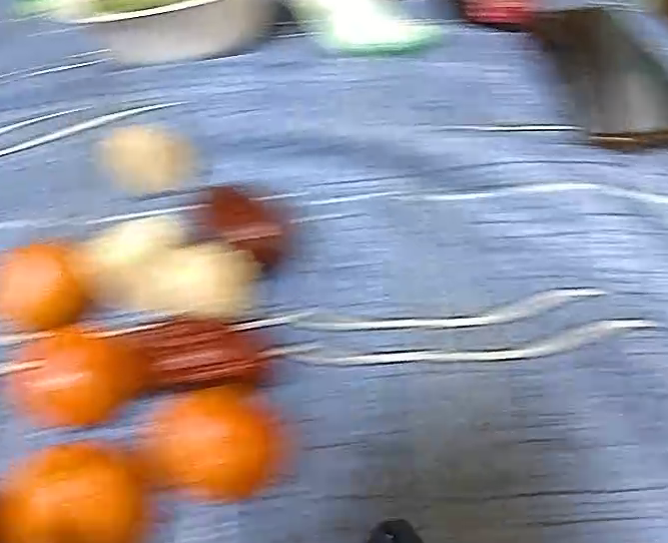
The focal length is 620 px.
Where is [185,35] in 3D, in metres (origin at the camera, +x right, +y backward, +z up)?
(-0.081, -0.344, 0.144)

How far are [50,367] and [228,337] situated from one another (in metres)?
0.055

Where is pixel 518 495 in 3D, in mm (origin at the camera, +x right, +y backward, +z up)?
(55, -162, -60)

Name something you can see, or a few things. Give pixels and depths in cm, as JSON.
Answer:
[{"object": "oranges", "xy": [68, 504], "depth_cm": 13.7}]

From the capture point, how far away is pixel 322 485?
16.7cm

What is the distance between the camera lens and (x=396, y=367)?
0.197 meters

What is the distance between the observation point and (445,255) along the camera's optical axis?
231mm

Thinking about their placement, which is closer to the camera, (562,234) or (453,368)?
(453,368)

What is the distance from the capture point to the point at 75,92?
34.5 cm

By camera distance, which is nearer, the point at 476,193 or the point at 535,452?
the point at 535,452

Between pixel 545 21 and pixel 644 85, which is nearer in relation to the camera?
pixel 644 85

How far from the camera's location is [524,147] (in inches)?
10.33

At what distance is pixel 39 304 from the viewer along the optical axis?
0.194 meters

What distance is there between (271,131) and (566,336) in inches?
6.43

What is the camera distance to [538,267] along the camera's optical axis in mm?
222

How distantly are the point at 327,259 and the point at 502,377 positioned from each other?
81 millimetres

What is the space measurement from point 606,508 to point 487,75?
0.256 m

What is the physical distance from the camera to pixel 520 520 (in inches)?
6.17
